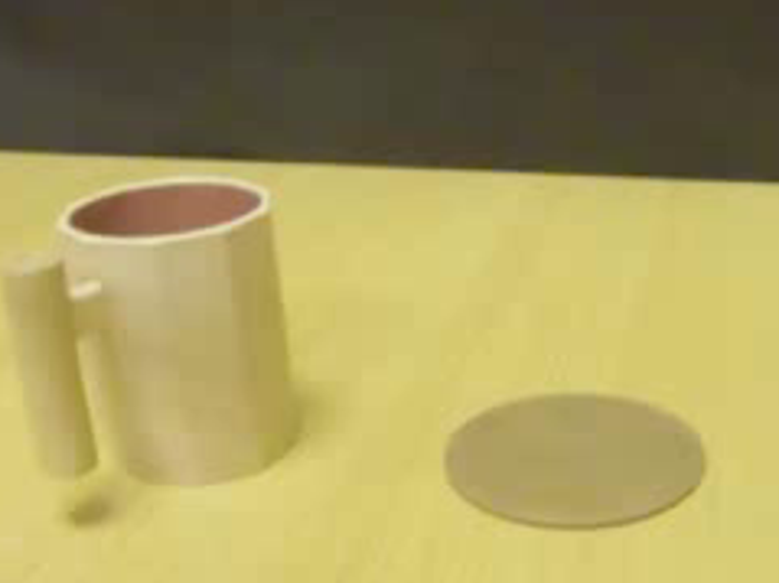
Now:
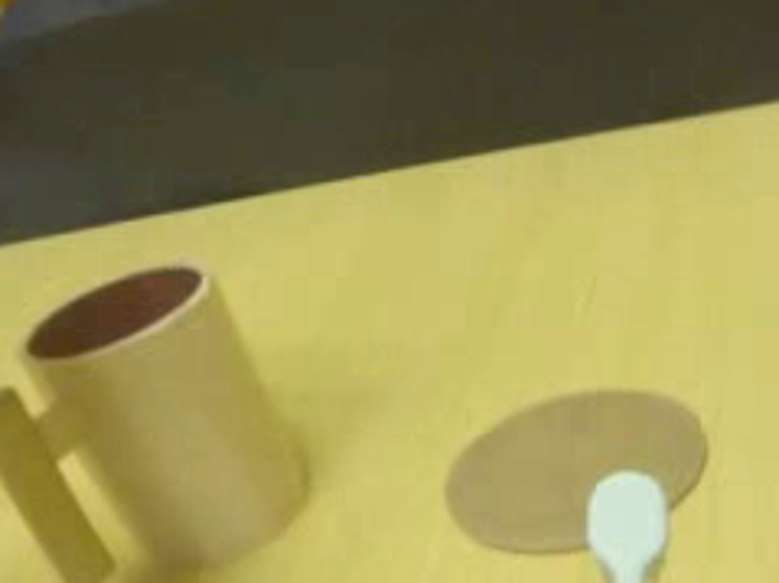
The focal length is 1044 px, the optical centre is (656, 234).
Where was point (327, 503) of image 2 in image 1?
[320, 445]
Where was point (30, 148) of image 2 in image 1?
[37, 60]
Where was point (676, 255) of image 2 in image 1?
[670, 291]
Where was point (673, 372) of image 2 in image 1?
[673, 390]
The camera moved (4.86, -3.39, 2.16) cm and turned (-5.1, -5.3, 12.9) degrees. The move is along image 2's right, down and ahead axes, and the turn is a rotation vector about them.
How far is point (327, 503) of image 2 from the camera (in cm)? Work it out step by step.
In image 1: (320, 445)
Lens distortion: too large to triangulate
Estimated depth ≈ 36.3 cm
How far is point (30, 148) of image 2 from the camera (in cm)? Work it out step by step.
In image 1: (37, 60)
Lens distortion: too large to triangulate
Estimated depth ≈ 77.7 cm
